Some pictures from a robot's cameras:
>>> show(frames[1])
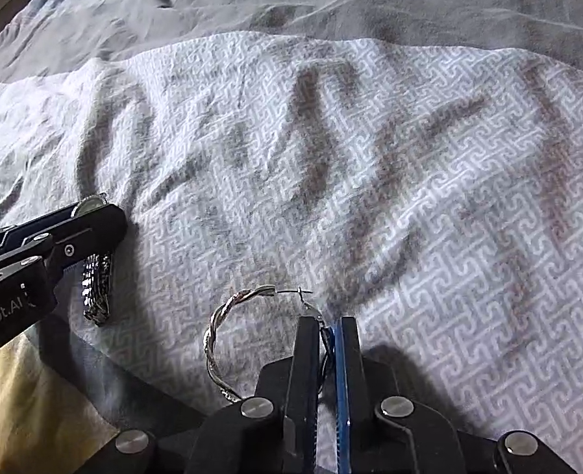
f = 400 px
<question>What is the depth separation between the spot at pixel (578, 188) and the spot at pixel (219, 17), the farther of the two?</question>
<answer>0.135 m</answer>
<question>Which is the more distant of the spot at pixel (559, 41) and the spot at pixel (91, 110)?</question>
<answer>The spot at pixel (91, 110)</answer>
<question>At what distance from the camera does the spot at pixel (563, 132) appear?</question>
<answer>0.125 m</answer>
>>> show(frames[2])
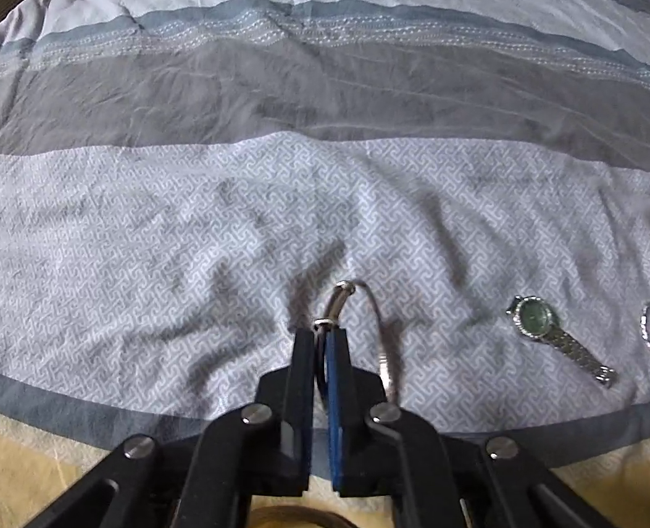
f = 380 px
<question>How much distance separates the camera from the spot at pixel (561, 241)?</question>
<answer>0.201 m</answer>
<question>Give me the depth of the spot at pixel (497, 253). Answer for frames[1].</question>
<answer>0.115 m</answer>
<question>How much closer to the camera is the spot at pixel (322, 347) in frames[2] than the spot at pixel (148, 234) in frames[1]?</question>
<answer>0.049 m</answer>
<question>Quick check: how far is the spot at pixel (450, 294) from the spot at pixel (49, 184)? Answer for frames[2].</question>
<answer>0.288 m</answer>
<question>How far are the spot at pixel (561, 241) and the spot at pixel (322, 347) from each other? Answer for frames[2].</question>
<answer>0.172 m</answer>
